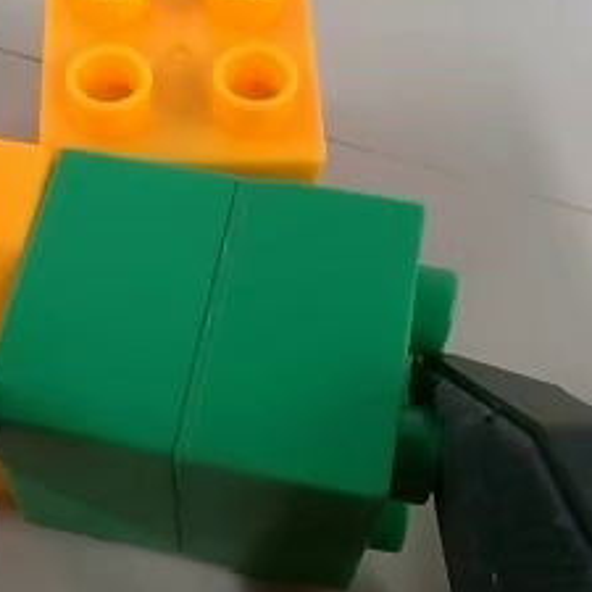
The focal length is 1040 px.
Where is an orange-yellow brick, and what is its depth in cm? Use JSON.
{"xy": [180, 59], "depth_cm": 11.5}
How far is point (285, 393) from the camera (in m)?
0.092
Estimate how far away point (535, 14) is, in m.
0.149
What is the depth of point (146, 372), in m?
0.092
